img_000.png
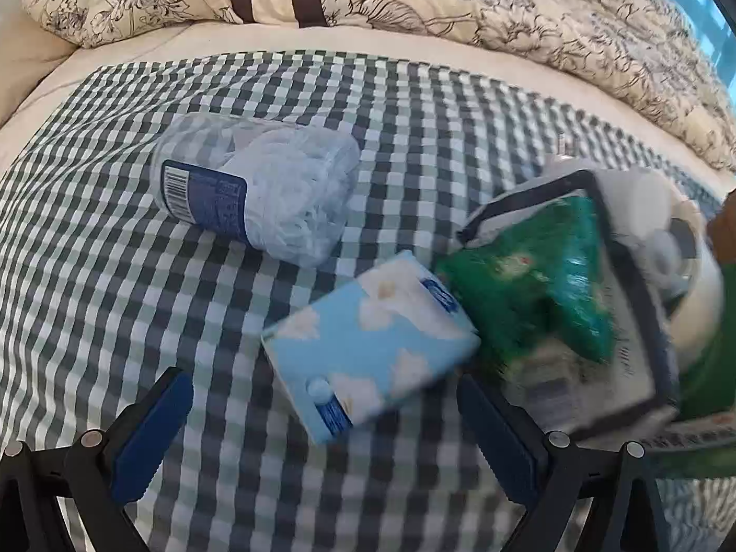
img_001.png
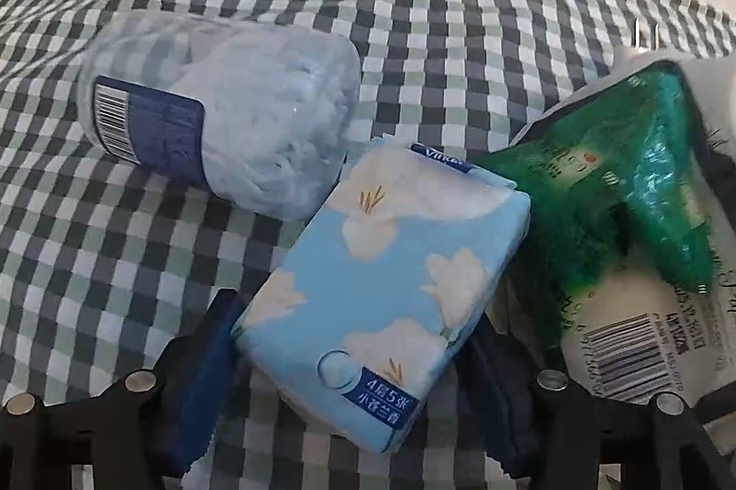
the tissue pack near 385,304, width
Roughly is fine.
2 inches
